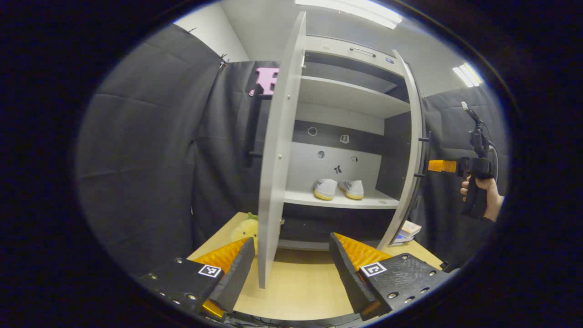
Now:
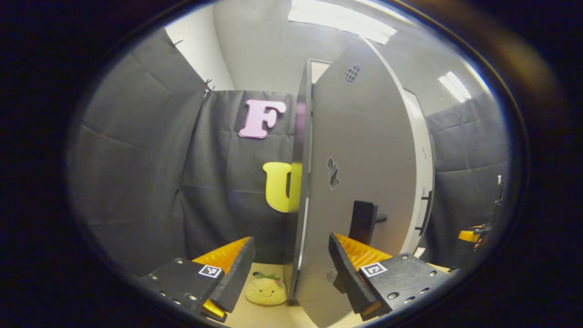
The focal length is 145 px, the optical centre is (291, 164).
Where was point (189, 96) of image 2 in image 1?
[207, 67]
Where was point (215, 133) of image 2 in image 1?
[229, 93]
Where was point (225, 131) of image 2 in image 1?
[237, 92]
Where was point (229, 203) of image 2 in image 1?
[236, 151]
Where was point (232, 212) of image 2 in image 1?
[238, 159]
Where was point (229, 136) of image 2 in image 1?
[240, 96]
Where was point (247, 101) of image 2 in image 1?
[257, 68]
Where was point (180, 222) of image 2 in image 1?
[191, 169]
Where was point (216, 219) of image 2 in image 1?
[223, 166]
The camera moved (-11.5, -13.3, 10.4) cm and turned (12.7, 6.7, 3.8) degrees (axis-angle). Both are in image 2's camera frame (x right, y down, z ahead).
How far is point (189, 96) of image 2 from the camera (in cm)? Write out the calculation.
Same point in image 1: (207, 67)
Lens distortion: too large to triangulate
Estimated depth ≈ 72.6 cm
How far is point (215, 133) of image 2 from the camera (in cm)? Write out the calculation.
Same point in image 1: (229, 93)
Lens distortion: too large to triangulate
Estimated depth ≈ 87.6 cm
